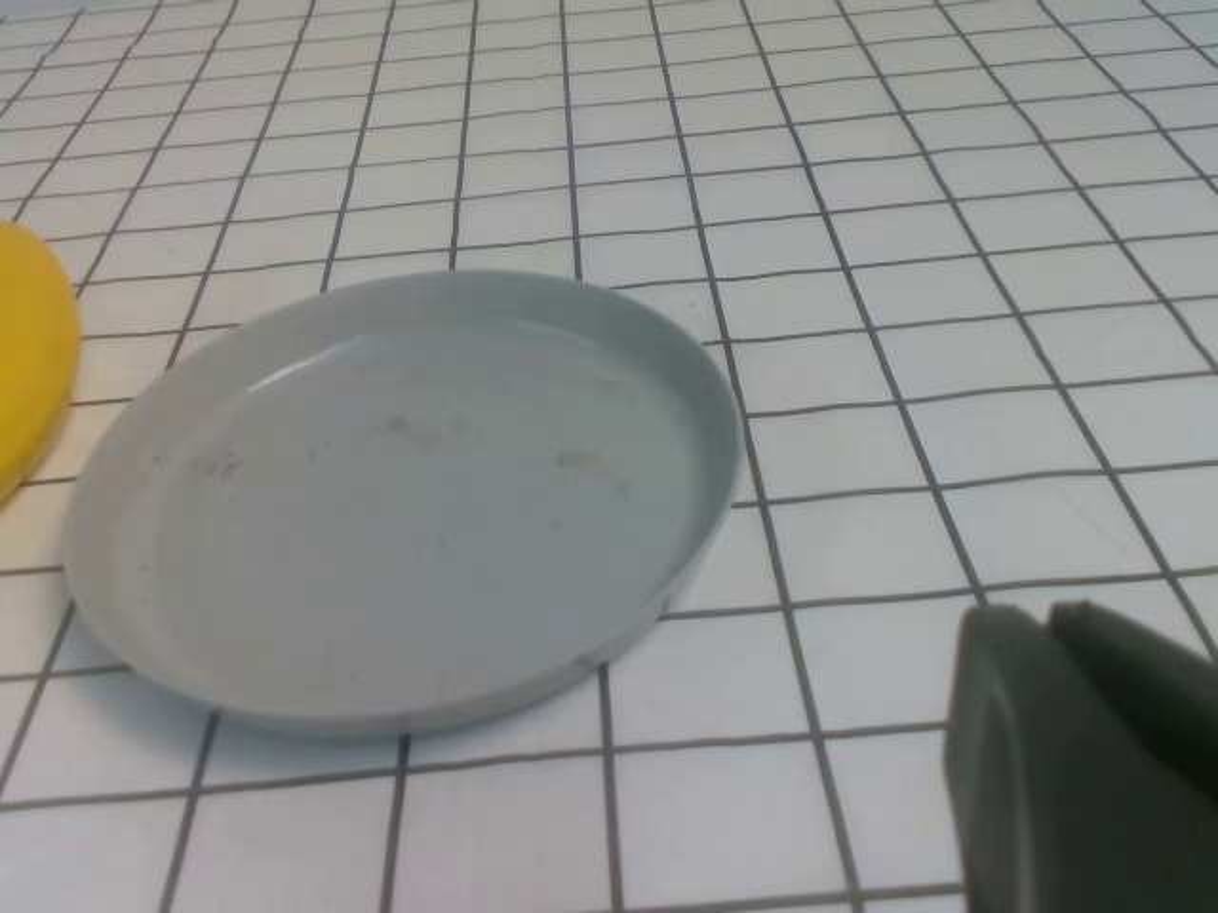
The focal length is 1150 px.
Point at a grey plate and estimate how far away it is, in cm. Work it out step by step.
Position in the image: (410, 495)
Opposite edges: (65, 562), (740, 449)
Span in the image = √((740 - 65)² + (562 - 449)²) = 684 px
True span ≈ 18.3 cm
Distance from the camera = focal length × true span / span in the image = 1150 × 18.3 / 684 = 30.8 cm
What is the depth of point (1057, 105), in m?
0.488
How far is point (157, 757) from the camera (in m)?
0.279
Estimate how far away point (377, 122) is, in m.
0.543
